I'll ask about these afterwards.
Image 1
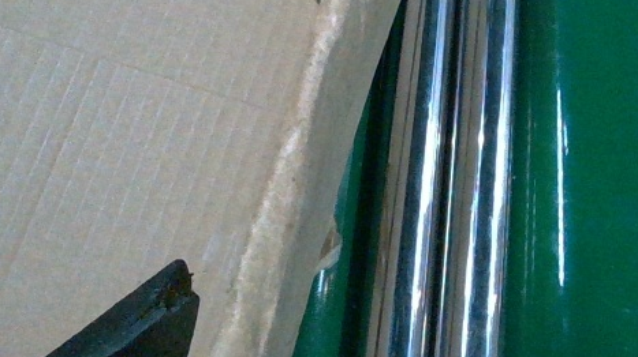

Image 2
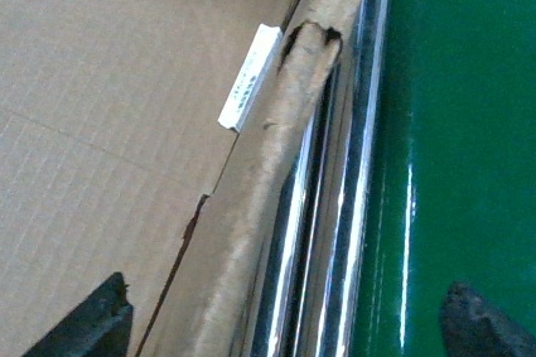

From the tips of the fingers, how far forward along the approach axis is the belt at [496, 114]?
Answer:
23.6 cm.
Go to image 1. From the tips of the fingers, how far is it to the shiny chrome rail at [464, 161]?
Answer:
My estimate: 18.9 cm.
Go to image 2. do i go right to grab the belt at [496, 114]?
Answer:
yes
